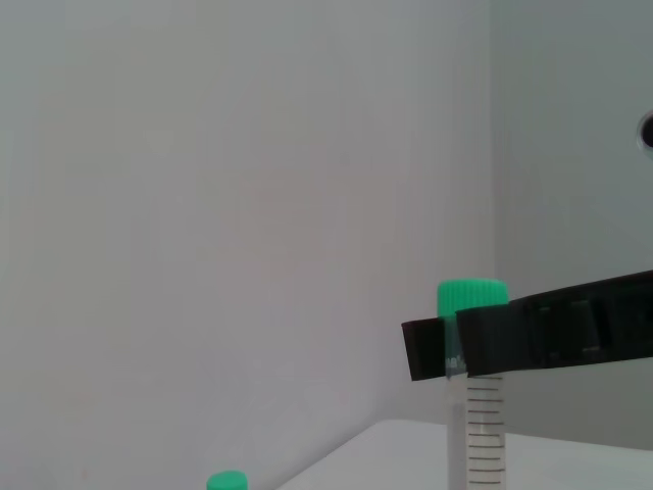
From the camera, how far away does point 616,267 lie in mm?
1041

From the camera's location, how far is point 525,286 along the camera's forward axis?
3.718 feet
